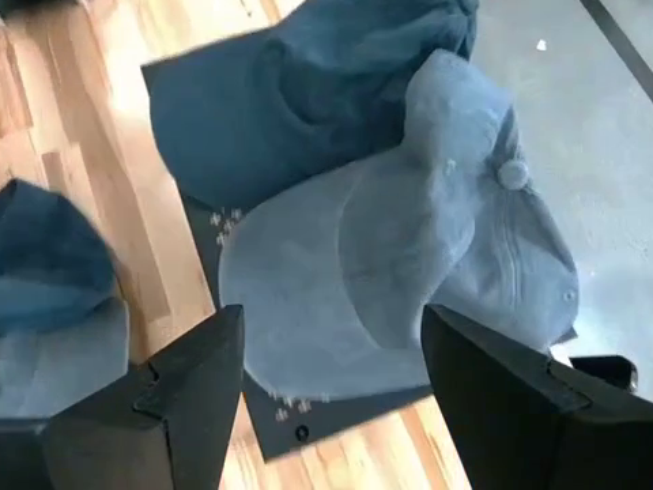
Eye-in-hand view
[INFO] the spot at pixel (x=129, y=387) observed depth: 6 cm
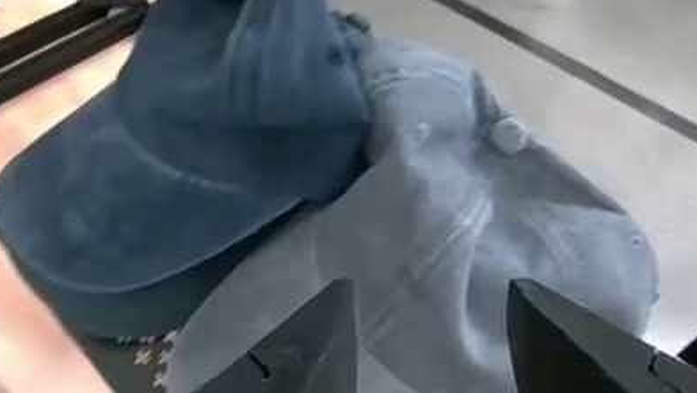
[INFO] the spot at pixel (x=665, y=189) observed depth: 156 cm
